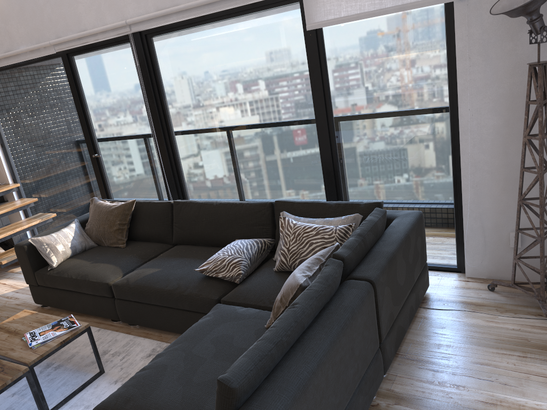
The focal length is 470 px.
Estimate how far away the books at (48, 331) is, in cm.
276.5
